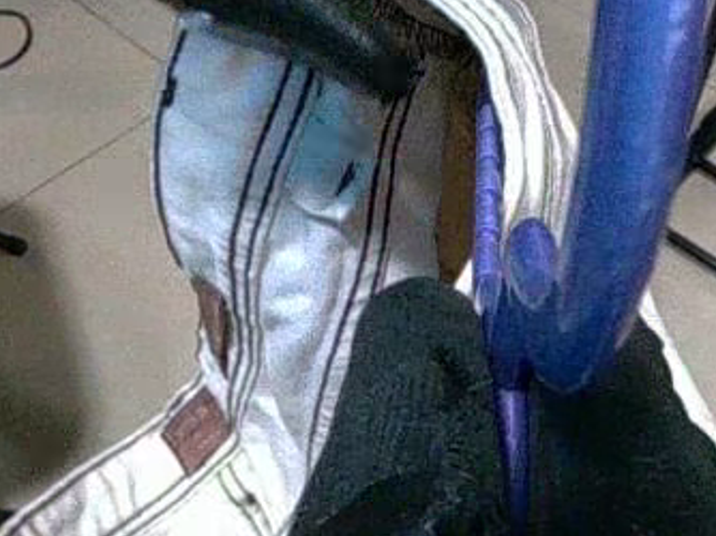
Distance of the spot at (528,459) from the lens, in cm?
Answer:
roughly 6.6 cm
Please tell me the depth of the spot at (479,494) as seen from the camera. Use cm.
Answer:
roughly 6.1 cm
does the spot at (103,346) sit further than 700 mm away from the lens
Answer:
yes
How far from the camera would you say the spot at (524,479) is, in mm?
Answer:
roughly 64 mm
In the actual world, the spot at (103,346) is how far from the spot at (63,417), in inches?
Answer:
roughly 3.6 in
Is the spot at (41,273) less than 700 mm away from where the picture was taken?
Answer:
no
